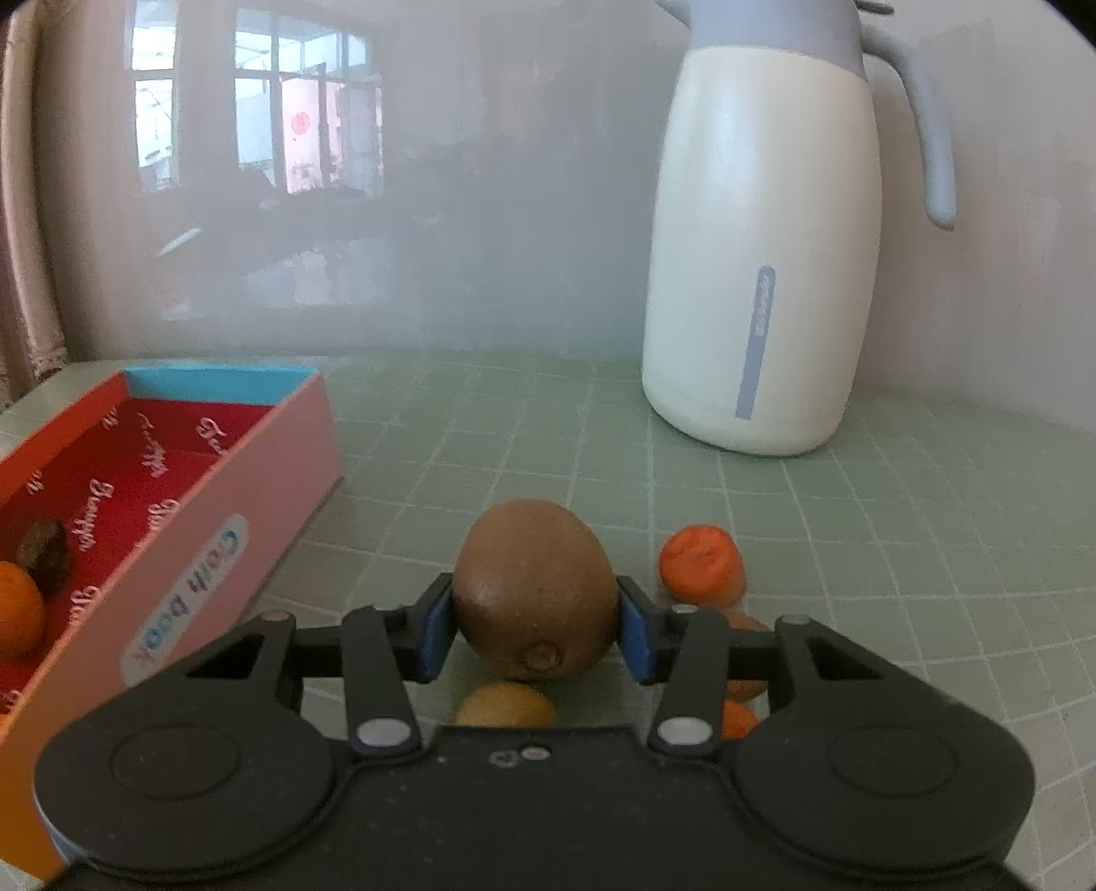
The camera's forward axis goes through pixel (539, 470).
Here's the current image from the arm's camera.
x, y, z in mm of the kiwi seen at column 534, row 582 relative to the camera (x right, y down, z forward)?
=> (0, 27, 115)
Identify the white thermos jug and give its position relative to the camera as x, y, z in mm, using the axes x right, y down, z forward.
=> (105, -124, 188)
